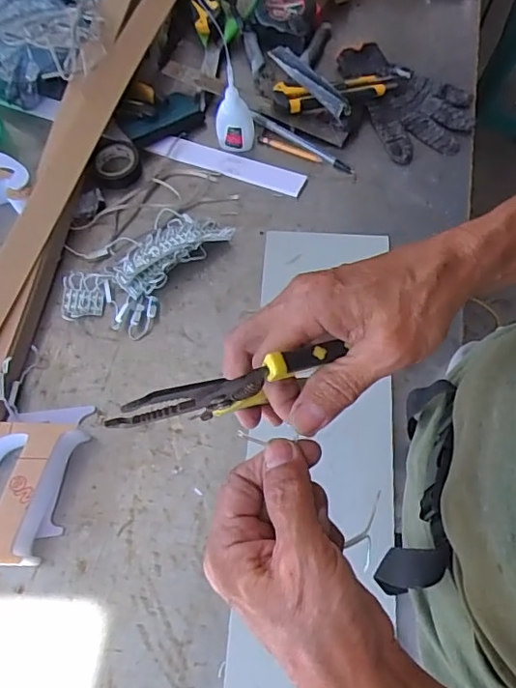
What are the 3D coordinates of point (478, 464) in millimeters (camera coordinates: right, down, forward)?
(123, 67, 301)

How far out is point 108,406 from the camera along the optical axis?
54.3 cm

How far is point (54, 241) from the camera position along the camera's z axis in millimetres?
605

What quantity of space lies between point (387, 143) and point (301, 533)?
21.82 inches

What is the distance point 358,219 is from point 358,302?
0.380 meters

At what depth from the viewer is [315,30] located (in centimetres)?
71.7

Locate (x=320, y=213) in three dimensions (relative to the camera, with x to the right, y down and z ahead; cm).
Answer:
(7.2, -15.2, 62.5)

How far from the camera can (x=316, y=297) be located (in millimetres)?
265

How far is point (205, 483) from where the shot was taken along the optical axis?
510mm

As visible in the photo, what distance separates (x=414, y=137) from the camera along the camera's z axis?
2.182 ft

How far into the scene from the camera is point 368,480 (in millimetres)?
625

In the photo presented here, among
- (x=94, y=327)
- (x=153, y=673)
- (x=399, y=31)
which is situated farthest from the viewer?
(x=399, y=31)

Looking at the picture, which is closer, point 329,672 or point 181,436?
point 329,672

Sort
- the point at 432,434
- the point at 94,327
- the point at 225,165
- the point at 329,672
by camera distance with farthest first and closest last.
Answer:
the point at 225,165 → the point at 94,327 → the point at 432,434 → the point at 329,672

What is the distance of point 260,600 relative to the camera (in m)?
0.243

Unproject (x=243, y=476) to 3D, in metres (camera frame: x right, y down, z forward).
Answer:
(-0.008, 0.070, 0.285)

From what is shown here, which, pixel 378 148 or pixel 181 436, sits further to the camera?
pixel 378 148

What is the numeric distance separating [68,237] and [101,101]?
18.4cm

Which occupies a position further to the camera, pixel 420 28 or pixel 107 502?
pixel 420 28

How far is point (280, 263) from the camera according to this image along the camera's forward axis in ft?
1.969

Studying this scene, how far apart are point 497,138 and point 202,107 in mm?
1114

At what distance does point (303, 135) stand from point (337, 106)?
0.055m

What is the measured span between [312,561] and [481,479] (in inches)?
4.60
